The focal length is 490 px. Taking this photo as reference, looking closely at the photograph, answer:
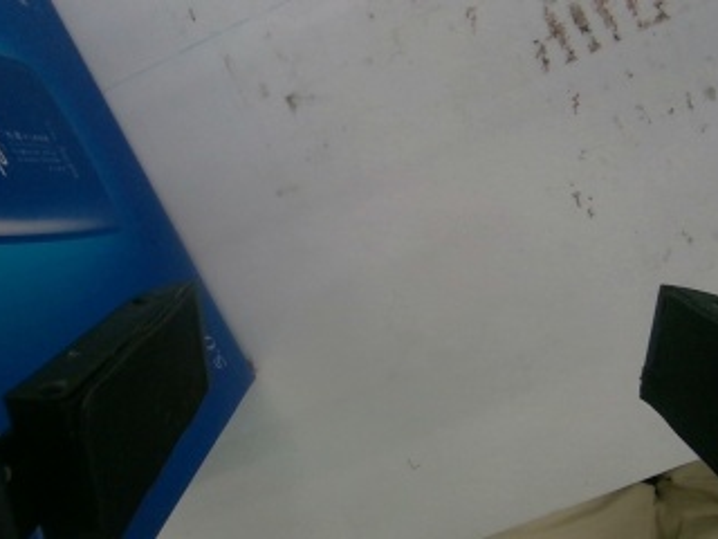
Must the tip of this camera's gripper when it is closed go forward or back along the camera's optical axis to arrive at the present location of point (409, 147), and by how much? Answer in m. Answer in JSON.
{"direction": "forward", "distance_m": 0.117}

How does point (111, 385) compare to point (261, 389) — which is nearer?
point (111, 385)

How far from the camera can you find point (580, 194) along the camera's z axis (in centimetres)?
23.2

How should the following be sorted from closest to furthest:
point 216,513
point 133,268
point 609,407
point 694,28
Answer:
1. point 133,268
2. point 694,28
3. point 609,407
4. point 216,513

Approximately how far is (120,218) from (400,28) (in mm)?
147

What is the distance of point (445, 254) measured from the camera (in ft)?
0.789

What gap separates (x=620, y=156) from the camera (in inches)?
8.97

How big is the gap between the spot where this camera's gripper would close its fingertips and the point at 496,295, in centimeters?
14.3

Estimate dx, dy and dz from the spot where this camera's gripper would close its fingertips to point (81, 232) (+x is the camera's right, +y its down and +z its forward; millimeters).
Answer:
(-109, -20, 58)

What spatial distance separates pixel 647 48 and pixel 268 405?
0.254 metres

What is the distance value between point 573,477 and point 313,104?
0.240 metres

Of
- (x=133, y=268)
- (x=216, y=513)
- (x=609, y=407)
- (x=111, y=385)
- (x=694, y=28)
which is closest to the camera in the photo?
(x=111, y=385)

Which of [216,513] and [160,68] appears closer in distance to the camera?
[160,68]

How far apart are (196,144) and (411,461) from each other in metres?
0.198

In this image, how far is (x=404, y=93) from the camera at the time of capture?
22.5 cm

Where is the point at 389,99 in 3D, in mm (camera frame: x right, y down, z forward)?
(14, -79, 226)

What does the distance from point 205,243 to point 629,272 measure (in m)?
0.212

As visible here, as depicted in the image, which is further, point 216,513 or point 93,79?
point 216,513

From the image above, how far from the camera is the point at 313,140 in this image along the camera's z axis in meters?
0.231

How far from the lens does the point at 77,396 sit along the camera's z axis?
58 mm

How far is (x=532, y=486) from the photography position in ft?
0.874

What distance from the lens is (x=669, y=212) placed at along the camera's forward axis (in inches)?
9.15

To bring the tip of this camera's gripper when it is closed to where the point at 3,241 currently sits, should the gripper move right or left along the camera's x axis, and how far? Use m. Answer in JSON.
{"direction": "left", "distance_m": 0.112}

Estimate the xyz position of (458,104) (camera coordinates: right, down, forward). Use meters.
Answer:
(0.047, -0.077, 0.226)

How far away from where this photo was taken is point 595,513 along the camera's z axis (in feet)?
0.885

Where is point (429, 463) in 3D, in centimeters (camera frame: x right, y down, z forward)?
(3.9, 10.6, 26.5)

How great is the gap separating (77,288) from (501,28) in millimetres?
203
